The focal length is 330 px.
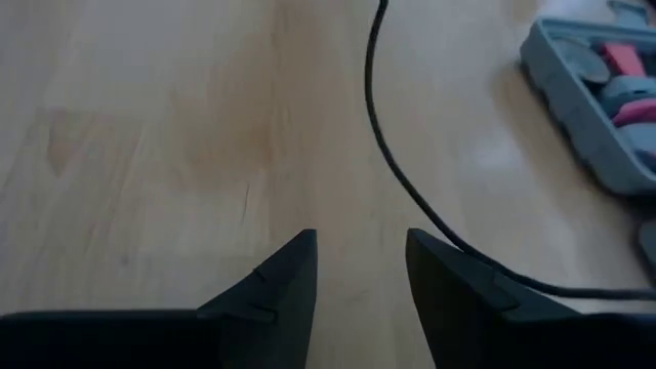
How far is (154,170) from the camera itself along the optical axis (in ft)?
0.404

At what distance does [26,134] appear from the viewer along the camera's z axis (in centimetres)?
11.7

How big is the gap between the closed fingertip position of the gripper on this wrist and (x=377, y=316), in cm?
3.0

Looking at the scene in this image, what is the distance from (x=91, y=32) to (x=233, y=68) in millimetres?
62

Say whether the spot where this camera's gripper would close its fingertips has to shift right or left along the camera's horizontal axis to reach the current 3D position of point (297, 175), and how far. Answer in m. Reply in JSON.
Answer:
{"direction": "left", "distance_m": 0.024}

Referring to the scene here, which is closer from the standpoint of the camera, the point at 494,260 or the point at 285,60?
the point at 494,260

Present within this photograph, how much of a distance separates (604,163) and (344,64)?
0.476 feet

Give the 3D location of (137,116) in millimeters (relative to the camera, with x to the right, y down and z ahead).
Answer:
(-77, -28, 132)

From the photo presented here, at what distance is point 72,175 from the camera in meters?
0.115

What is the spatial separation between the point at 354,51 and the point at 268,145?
82 millimetres

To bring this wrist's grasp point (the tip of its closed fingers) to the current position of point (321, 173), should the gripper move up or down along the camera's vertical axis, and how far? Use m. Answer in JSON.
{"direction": "up", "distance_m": 0.024}

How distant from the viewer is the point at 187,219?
11.8 cm

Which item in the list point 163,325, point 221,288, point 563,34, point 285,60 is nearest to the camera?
point 163,325

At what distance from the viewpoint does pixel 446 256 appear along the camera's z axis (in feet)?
0.270

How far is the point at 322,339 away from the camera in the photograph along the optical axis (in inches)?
4.35

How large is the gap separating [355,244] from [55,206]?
0.104 m

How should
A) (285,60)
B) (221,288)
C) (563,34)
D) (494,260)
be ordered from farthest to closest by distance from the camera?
(563,34), (285,60), (494,260), (221,288)

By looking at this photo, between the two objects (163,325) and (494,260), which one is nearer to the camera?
(163,325)

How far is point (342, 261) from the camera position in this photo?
0.125 m

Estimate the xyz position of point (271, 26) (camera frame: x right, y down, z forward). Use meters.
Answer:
(-0.031, -0.085, 0.177)

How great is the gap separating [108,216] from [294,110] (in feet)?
0.280

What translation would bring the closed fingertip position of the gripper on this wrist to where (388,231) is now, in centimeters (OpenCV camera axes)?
(1.4, 0.0, 2.7)

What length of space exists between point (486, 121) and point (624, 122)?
0.084m

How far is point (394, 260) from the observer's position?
0.131 metres

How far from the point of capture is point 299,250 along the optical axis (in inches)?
3.38

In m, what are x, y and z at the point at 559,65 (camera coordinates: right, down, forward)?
(0.132, -0.070, 0.190)

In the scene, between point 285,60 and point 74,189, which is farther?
point 285,60
